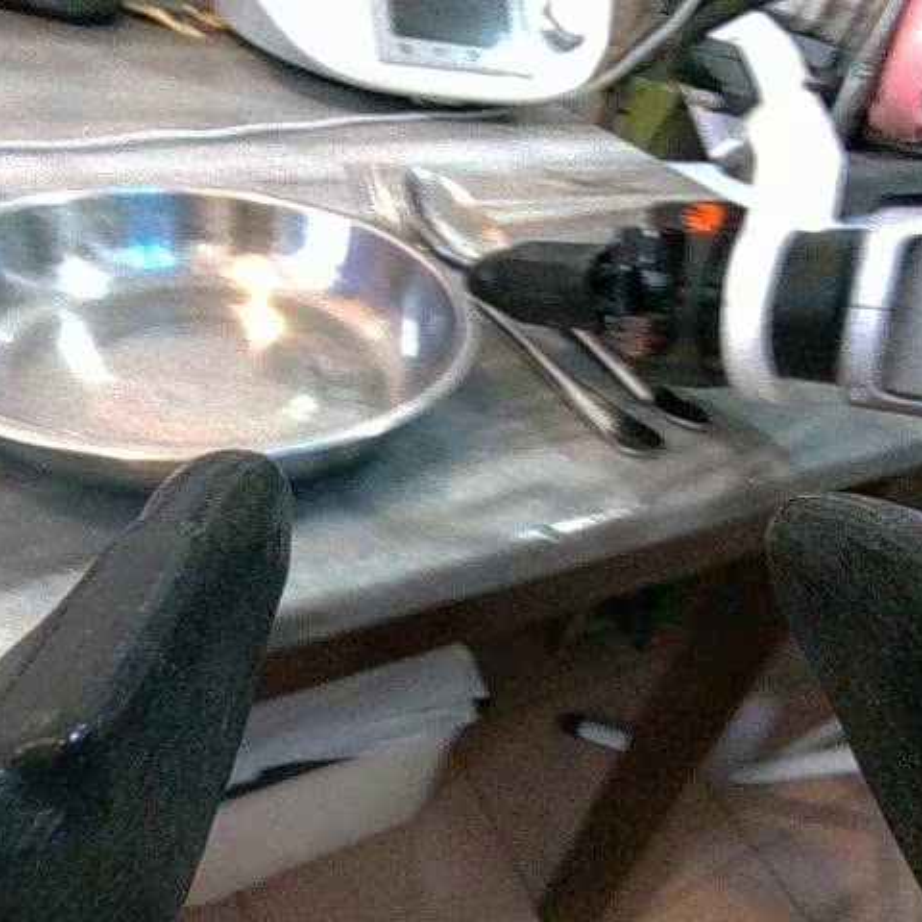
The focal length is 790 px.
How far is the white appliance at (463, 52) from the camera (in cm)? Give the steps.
Actual span ≈ 23.3 cm
Endpoints: (269, 52), (604, 52)
Apparent span = 604 - 269 = 335 px
Depth = focal length · actual span / apparent span = 790 · 23.3 / 335 = 54.9 cm
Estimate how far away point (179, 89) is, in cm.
46.8
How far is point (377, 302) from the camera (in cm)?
26.4
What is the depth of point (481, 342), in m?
0.27
